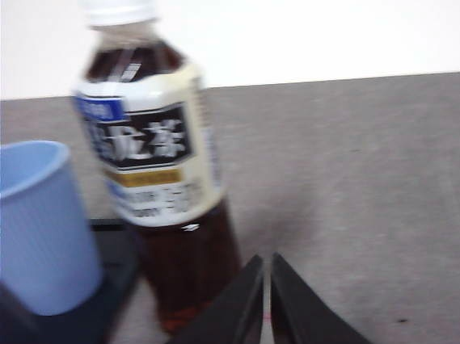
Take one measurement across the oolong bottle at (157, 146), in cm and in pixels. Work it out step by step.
Physical size ≈ 5.9 cm
Opposite edges: (100, 169), (207, 127)
Size in the image = √((207 − 100)² + (169 − 127)²) = 115 px
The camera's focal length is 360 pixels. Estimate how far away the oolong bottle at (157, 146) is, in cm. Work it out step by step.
Depth = focal length × physical size / size in the image = 360 × 5.9 / 115 = 18.5 cm
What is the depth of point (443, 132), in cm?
44.7
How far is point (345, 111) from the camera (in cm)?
53.4
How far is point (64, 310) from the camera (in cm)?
25.5
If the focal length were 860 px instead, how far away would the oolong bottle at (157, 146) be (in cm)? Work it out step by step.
Depth = focal length × physical size / size in the image = 860 × 5.9 / 115 = 44.1 cm
